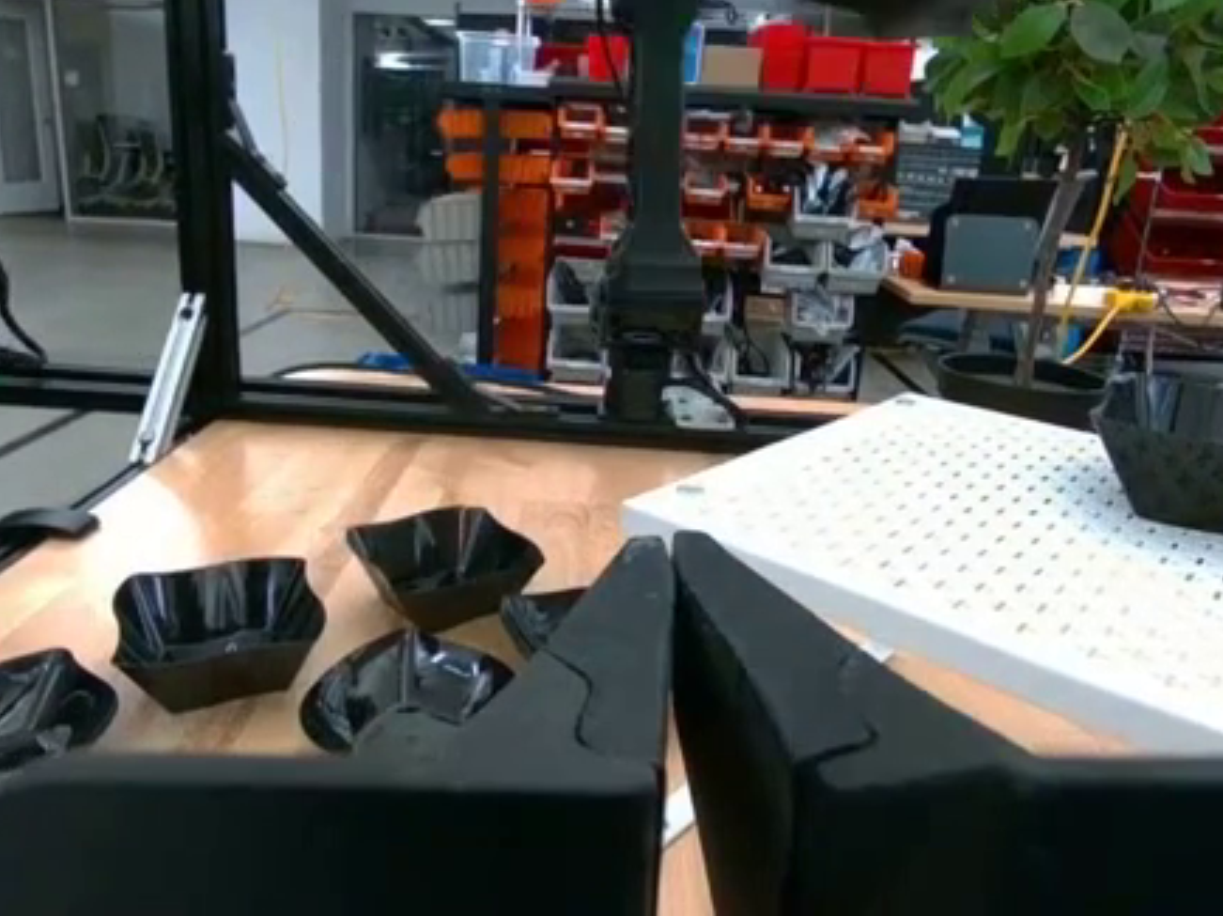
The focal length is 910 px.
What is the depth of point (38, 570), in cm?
51.3
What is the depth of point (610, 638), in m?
0.075
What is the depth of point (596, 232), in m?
2.502
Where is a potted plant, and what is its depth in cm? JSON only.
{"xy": [1114, 46], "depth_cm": 50.5}
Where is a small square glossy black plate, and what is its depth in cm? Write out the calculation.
Location: (263, 615)
Endpoints: (118, 648), (324, 621)
Apparent size = √((324 - 118)² + (648 - 621)²) = 208 px
Actual size ≈ 9.5 cm
Depth = focal length · actual size / apparent size = 910 · 9.5 / 208 = 41.6 cm
